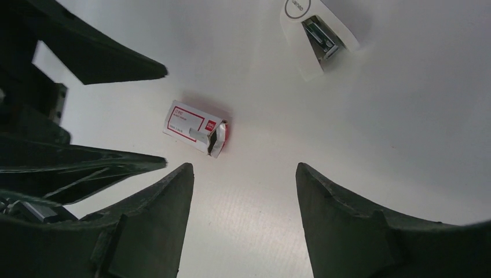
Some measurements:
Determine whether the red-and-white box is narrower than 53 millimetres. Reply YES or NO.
YES.

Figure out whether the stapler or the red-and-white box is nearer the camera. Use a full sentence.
Comparing how far the red-and-white box and the stapler are from the camera, the nearer is the stapler.

